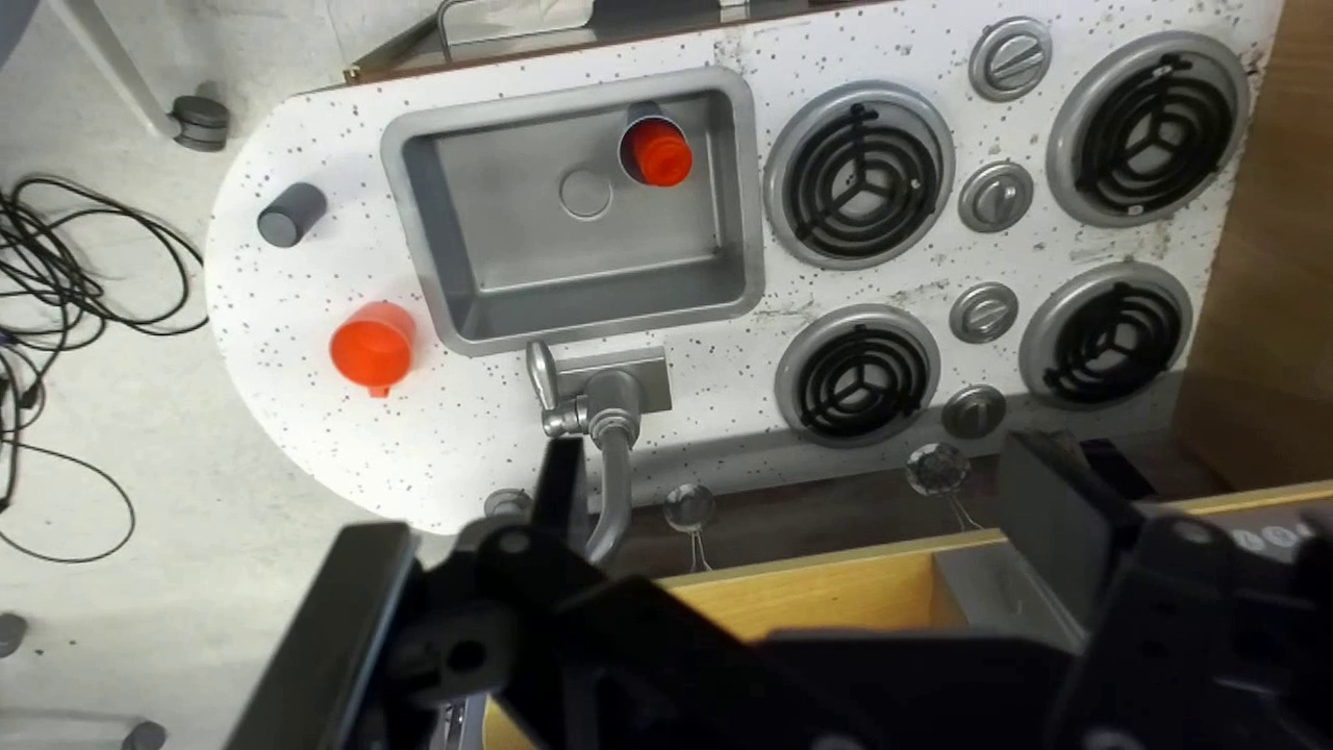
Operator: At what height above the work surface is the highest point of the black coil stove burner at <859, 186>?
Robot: It reaches 0.017m.
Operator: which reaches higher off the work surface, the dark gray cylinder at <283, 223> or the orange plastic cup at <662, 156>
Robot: The dark gray cylinder is taller.
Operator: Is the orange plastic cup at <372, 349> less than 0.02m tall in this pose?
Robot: no
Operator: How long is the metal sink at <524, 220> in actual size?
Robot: Around 0.251m long.
